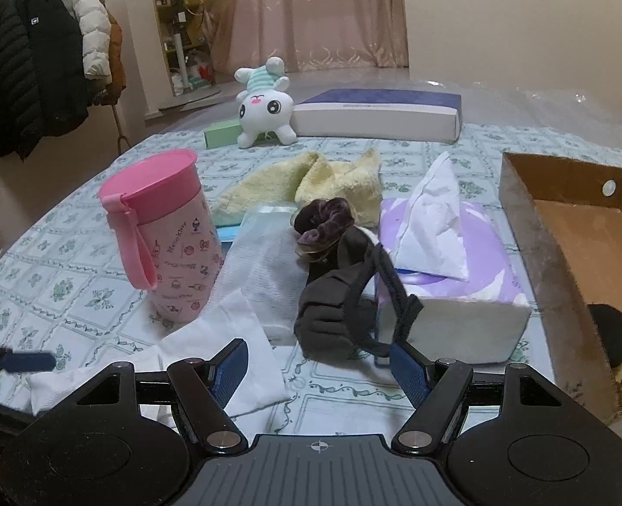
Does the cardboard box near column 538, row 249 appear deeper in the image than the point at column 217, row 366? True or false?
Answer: True.
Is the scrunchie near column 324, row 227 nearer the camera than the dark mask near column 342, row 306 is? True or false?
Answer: False.
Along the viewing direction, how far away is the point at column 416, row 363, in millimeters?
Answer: 106mm.
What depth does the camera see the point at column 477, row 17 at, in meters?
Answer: 0.951m.
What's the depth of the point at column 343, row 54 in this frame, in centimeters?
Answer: 185.3cm.
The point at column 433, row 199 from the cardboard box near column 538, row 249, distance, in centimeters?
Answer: 11.5cm.
